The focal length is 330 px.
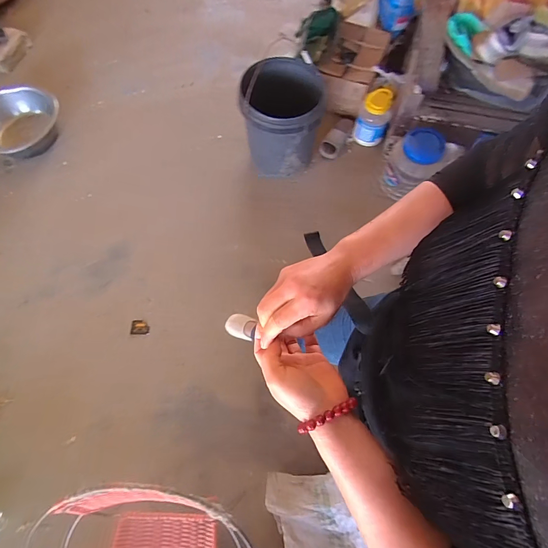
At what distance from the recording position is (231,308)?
149.0 centimetres

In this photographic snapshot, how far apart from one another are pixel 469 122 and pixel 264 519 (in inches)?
69.04

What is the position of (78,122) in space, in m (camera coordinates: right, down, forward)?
(-1.143, -0.882, 1.922)

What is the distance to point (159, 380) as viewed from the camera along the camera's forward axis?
1.332 metres

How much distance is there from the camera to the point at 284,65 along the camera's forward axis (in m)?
1.468

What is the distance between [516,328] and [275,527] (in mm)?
1244

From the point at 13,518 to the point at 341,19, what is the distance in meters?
2.604

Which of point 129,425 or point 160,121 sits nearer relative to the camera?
point 129,425

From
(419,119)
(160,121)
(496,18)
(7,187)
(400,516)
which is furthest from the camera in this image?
(160,121)

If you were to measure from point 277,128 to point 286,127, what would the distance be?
35 millimetres

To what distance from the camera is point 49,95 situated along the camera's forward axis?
6.156 ft

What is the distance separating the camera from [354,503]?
11.86 inches

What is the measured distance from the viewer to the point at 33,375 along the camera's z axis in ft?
4.368

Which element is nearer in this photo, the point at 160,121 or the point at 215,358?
the point at 215,358

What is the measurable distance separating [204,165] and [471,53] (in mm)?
1256

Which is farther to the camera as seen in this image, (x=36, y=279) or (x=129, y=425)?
(x=36, y=279)

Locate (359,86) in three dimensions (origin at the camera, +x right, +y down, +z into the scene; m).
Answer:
(0.429, -0.941, 1.650)

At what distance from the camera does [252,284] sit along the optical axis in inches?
60.44

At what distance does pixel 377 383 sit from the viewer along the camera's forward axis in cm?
32.5

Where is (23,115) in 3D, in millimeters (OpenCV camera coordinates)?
(-1375, -872, 1810)

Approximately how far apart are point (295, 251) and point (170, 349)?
718 mm

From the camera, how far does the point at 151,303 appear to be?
145.3 centimetres

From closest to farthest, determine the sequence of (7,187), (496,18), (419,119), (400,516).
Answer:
(400,516) < (496,18) < (419,119) < (7,187)
